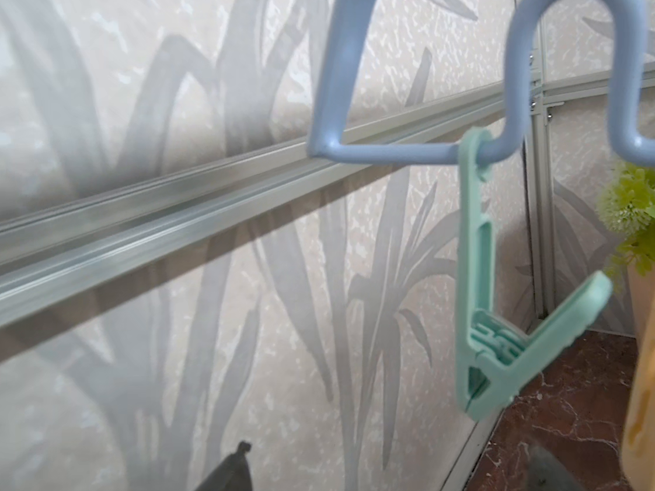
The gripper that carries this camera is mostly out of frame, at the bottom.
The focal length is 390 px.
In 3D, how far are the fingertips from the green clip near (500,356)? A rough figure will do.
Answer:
Distance is 4 cm.
